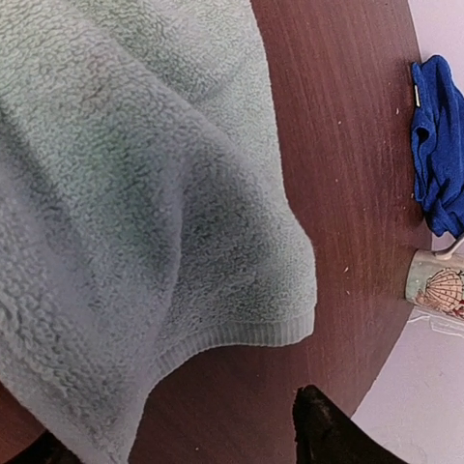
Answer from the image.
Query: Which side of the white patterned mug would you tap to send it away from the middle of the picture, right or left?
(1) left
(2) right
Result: 1
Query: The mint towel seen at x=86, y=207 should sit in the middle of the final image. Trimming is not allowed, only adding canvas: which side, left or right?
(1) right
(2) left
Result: 2
